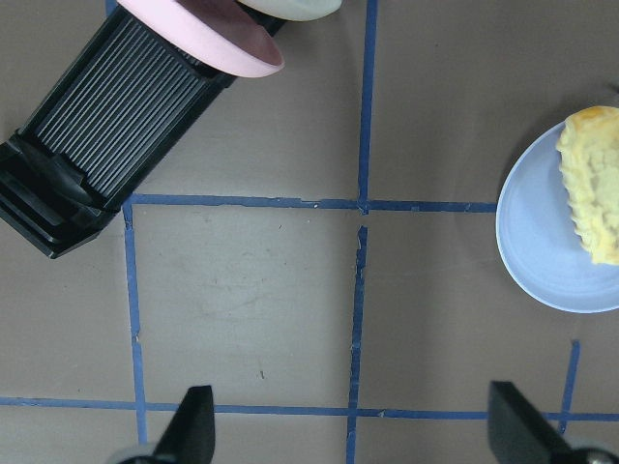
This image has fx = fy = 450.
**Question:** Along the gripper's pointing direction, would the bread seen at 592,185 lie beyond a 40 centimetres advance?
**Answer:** No.

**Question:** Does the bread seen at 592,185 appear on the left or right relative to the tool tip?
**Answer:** right

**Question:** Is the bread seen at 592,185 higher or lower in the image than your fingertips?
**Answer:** Higher.

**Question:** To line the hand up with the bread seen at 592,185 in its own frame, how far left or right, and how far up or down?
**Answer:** Right by 23.4 centimetres, up by 7.3 centimetres.

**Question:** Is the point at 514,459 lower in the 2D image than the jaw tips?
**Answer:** Yes.

